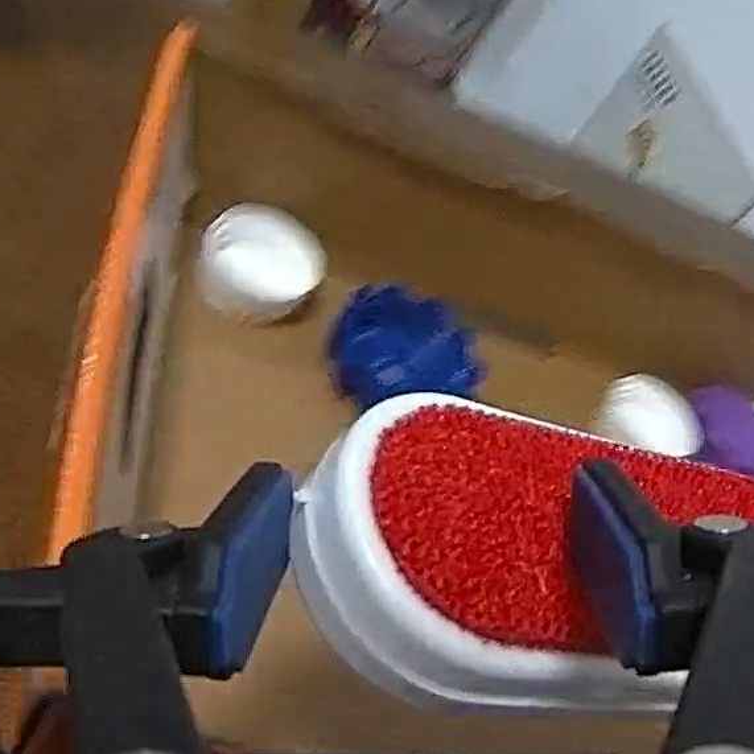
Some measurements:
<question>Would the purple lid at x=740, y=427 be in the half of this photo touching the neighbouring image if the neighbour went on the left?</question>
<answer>No</answer>
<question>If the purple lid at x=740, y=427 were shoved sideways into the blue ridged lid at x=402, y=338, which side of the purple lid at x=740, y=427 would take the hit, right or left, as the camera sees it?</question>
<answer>Left</answer>
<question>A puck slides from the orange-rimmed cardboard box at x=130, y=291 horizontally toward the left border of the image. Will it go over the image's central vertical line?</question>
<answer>No</answer>
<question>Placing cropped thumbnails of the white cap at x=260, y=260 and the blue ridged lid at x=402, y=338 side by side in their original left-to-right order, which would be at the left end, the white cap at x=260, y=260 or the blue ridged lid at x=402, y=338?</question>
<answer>The white cap</answer>
